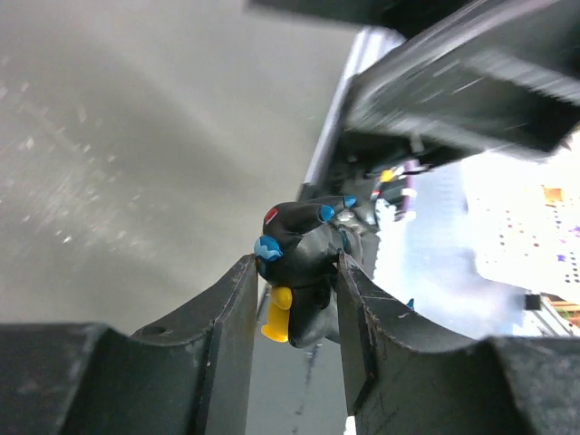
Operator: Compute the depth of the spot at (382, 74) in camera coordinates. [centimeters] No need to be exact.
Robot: 9 centimeters
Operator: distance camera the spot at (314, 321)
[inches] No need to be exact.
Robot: 5 inches
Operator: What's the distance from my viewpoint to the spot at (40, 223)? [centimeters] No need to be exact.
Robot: 19 centimeters
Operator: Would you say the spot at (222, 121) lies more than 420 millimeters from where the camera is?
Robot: no
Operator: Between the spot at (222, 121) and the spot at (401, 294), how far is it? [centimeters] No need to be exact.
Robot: 26 centimeters
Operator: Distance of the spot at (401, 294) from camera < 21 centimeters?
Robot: no
